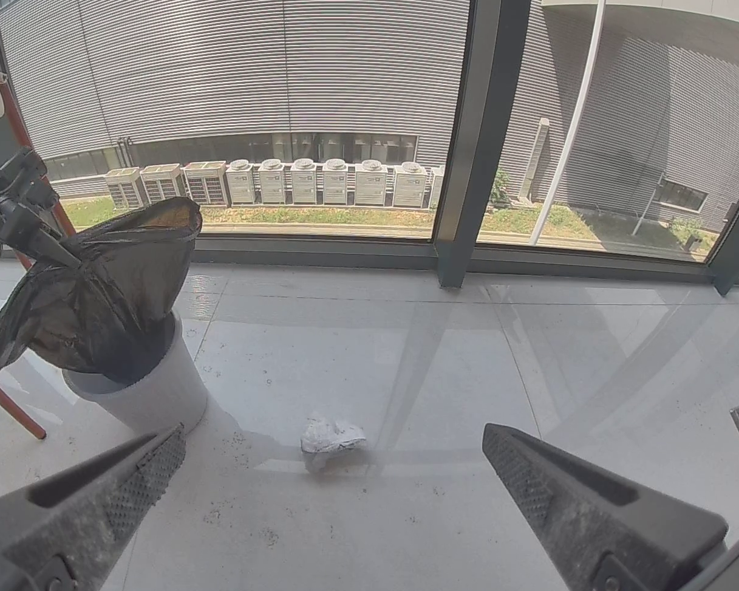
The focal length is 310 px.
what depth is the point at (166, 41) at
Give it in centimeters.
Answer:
~56.0 centimeters
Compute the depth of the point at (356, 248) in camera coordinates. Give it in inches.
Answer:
~38.3 inches
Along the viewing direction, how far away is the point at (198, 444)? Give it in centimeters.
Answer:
~55.2 centimeters
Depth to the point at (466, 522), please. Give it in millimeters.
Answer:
~504 millimeters
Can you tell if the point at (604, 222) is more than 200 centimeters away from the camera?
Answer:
nope
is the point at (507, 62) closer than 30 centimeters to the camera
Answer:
nope
